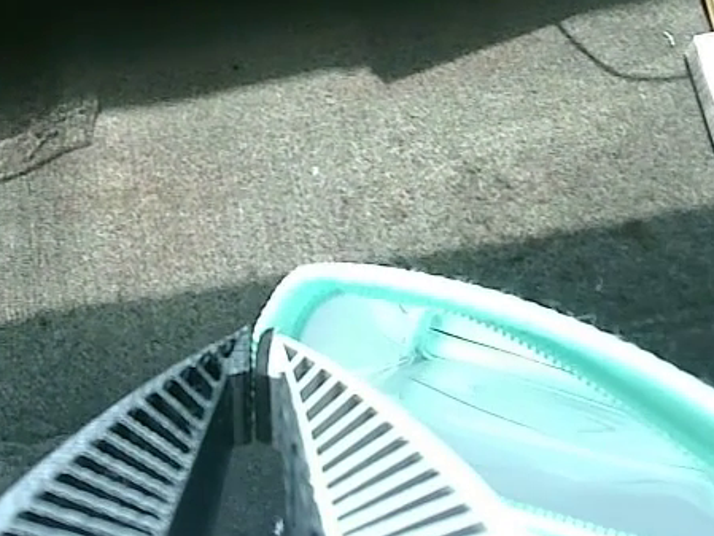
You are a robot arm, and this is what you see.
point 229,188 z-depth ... 11 inches.
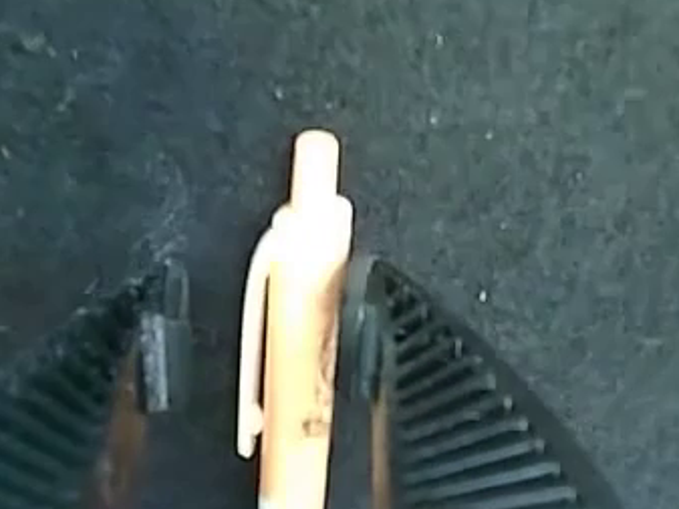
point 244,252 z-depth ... 5 inches.
